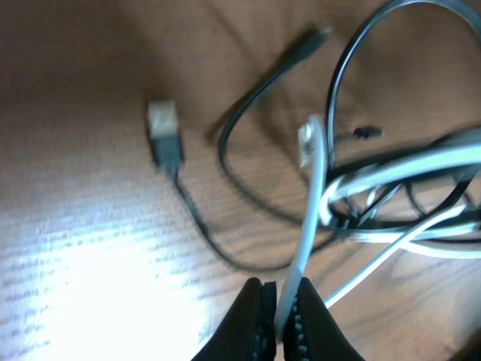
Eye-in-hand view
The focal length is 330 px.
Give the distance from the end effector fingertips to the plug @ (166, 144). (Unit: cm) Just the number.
9.5

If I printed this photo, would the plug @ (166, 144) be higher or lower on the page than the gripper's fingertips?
higher

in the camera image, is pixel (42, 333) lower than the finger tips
yes

